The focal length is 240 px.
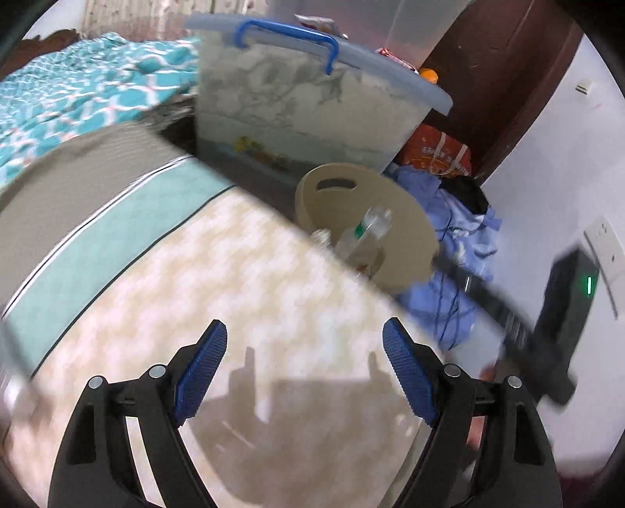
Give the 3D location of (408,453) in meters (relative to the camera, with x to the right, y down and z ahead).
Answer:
(0.083, 0.155, 0.134)

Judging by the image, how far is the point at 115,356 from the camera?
0.12 m

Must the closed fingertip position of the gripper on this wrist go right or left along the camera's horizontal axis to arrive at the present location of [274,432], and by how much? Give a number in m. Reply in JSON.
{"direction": "left", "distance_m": 0.021}

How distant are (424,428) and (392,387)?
0.179 feet

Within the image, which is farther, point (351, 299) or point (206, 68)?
point (206, 68)

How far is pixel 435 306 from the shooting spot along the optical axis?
50.5cm

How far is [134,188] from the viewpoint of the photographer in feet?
0.64

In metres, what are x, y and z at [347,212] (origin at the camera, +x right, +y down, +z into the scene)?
(0.070, -0.086, 0.405)

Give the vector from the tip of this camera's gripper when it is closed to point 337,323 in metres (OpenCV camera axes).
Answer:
(0.024, 0.013, 0.051)

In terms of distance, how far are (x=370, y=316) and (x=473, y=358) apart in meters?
0.59

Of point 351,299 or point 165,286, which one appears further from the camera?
point 351,299

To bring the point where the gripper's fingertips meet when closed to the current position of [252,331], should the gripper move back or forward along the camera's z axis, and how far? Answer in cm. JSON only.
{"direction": "forward", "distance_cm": 3.0}

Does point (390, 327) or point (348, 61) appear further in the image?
point (348, 61)

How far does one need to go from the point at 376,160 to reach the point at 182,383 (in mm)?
387

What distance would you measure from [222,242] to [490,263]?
0.77 metres

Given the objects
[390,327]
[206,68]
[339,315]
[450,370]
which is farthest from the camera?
[206,68]

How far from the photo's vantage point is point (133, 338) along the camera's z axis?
5.05 inches

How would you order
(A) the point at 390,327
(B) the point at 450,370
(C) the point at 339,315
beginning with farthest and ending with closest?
1. (C) the point at 339,315
2. (A) the point at 390,327
3. (B) the point at 450,370

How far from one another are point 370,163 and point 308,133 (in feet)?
0.37

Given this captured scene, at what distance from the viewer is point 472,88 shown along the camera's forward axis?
2.076 feet

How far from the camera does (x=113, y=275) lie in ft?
0.48

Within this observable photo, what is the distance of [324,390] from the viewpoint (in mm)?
151

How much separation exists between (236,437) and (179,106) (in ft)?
1.78

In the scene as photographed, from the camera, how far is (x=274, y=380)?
0.480 feet

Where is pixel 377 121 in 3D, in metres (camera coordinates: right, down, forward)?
(0.102, -0.203, 0.292)

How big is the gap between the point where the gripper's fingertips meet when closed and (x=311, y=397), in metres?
0.06

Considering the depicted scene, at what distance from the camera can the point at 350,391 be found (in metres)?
0.16
